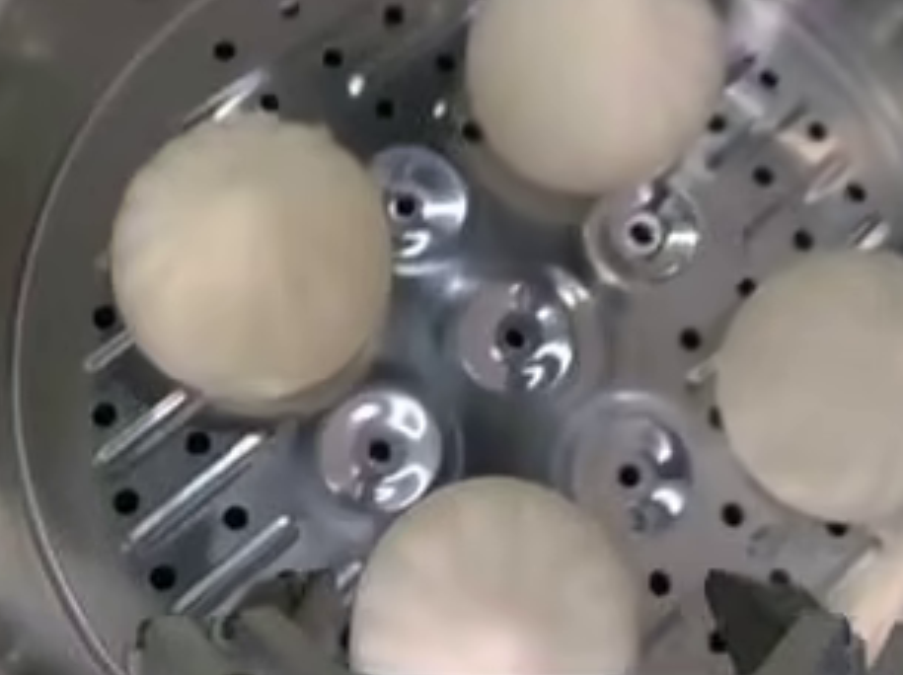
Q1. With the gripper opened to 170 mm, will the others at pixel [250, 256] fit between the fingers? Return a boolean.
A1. true

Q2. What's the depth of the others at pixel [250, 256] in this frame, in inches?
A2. Roughly 9.6 in from the viewpoint.

